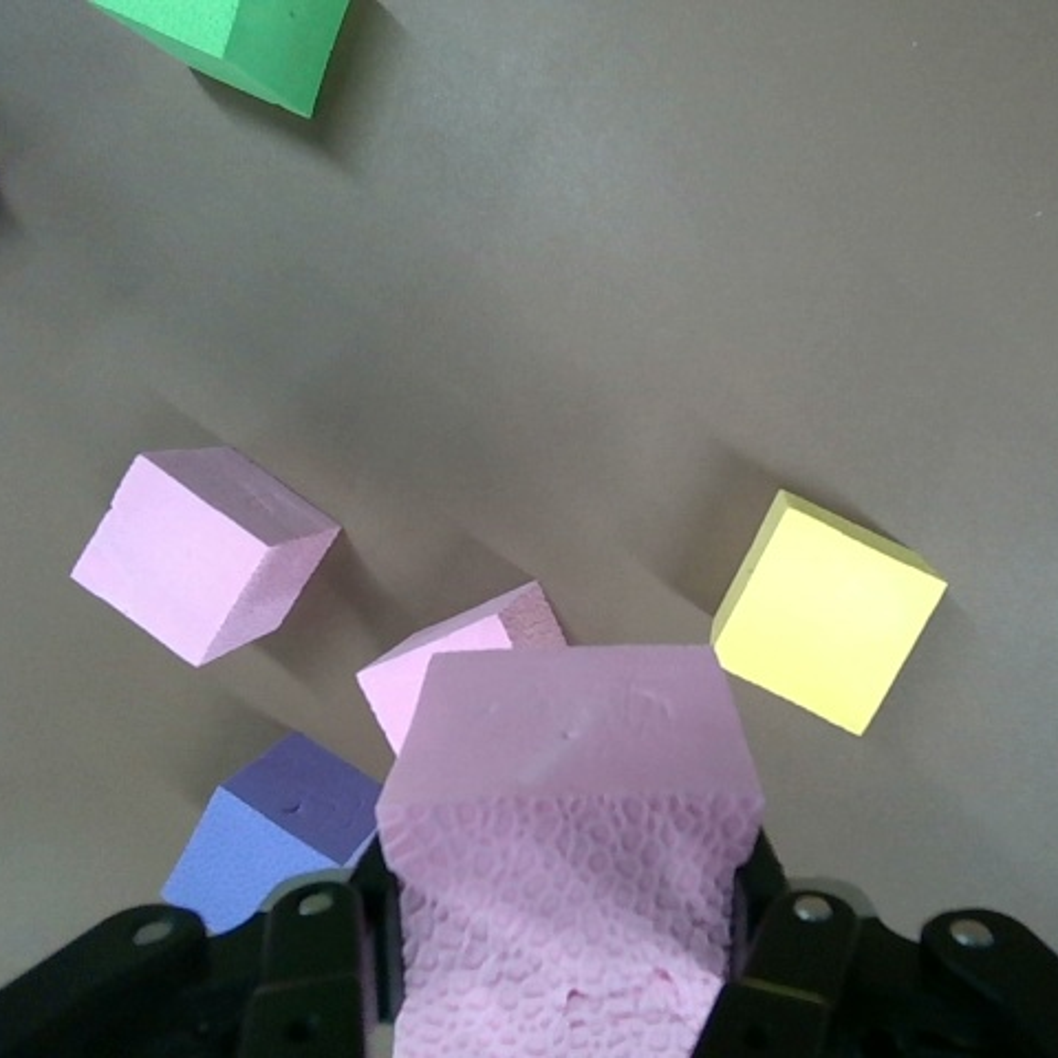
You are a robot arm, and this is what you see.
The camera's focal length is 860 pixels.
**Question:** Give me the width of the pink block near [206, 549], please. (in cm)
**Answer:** My estimate is 8.5 cm.

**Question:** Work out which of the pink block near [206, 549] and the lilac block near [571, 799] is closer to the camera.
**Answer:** The lilac block is closer to the camera.

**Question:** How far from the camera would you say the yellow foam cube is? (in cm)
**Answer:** 29.4 cm.

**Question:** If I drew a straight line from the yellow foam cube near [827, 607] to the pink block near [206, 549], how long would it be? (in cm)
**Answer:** About 23.2 cm.

